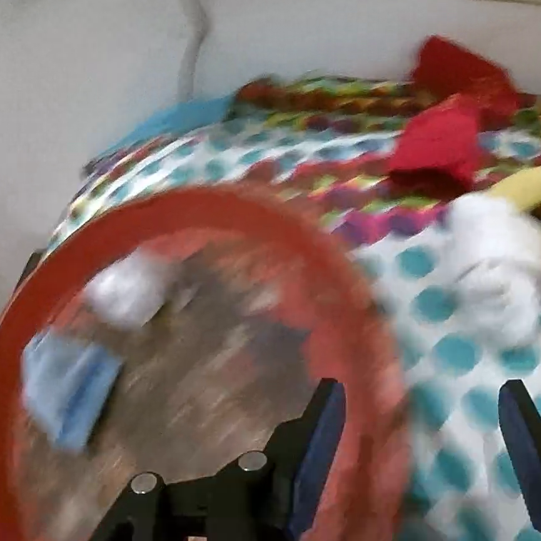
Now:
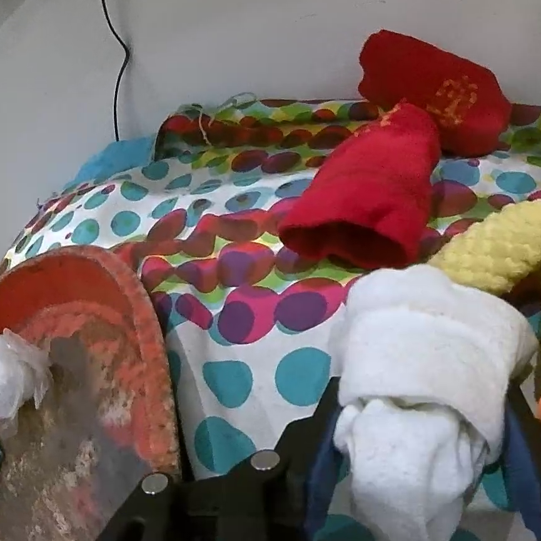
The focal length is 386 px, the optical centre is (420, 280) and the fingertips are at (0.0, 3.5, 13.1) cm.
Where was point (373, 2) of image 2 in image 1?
[419, 9]
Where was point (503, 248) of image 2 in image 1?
[526, 190]
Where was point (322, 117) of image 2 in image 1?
[377, 93]
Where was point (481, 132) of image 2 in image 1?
[500, 114]
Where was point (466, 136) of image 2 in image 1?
[490, 116]
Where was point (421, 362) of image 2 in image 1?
[497, 242]
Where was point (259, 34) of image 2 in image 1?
[329, 24]
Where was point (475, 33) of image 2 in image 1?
[495, 39]
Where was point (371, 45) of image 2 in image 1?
[424, 47]
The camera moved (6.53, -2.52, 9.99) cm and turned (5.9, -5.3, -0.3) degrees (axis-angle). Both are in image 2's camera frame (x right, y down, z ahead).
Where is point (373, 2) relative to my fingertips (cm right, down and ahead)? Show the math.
Match in image 1: (419, 9)
Lens distortion: too large to triangulate
Estimated depth ≈ 21.5 cm
Right of the camera ≈ -3.2 cm
Down from the camera ≈ -19.3 cm
Offset = (right, down, depth) - fingertips = (-3.2, -19.3, 21.5) - (0.0, 3.5, 13.1) = (-3.2, -22.8, 8.4) cm
Would closing now pinch that exact spot? no
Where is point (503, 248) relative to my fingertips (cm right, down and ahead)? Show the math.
Match in image 1: (526, 190)
Lens distortion: too large to triangulate
Estimated depth ≈ 14.1 cm
Right of the camera = (x - centre x) × depth / focal length = (503 - 420) × 14.1 / 386 = 3.0 cm
Down from the camera = (y - centre y) × depth / focal length = (248 - 280) × 14.1 / 386 = -1.2 cm
Offset = (right, down, depth) - fingertips = (3.0, -1.2, 14.1) - (0.0, 3.5, 13.1) = (3.0, -4.7, 1.0) cm
Would closing now pinch that exact spot? no
